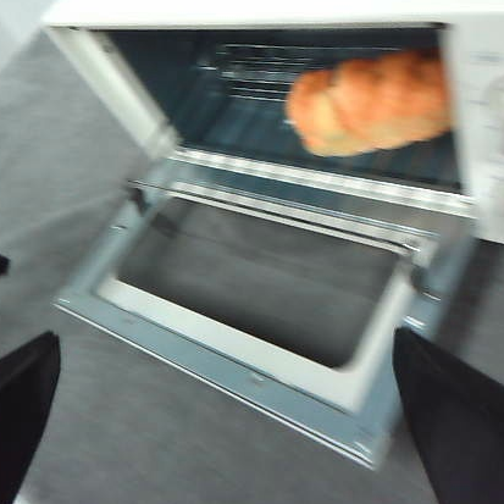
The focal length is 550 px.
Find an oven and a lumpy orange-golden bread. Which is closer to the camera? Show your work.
Oven: at (262, 260), depth: about 44.7 cm
Lumpy orange-golden bread: at (385, 101), depth: about 32.6 cm
Compare the depths: 32.6 < 44.7
Closer: lumpy orange-golden bread
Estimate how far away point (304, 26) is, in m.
0.273
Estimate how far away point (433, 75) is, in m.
0.315
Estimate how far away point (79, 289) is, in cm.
48.1
